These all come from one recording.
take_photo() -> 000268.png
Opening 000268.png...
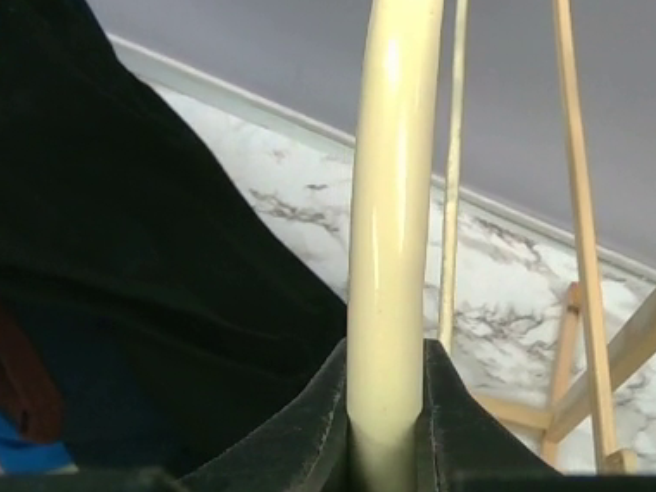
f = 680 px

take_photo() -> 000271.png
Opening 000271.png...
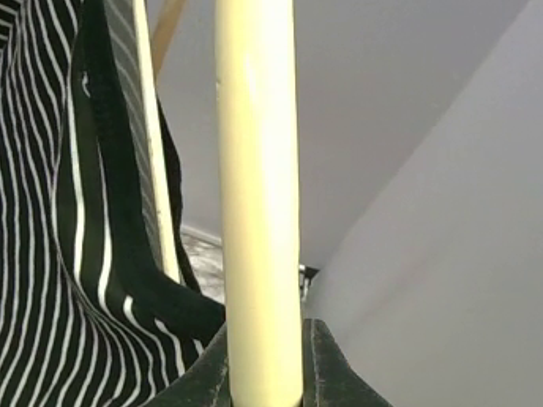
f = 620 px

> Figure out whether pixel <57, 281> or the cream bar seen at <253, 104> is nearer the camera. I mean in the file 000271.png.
cream bar seen at <253, 104>
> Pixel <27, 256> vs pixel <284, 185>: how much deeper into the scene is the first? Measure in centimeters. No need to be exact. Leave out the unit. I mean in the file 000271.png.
14
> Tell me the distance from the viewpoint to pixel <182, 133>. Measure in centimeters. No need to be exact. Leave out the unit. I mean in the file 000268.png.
48
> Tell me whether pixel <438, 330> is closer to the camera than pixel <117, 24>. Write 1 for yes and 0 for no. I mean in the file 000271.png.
0
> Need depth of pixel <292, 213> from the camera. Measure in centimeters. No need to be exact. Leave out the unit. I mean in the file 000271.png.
10
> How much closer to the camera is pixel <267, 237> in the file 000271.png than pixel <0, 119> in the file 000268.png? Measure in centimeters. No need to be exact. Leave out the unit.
21
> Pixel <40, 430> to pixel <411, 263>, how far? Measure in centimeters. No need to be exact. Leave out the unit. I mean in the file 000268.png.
34
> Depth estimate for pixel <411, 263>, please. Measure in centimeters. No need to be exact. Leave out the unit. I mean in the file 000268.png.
10
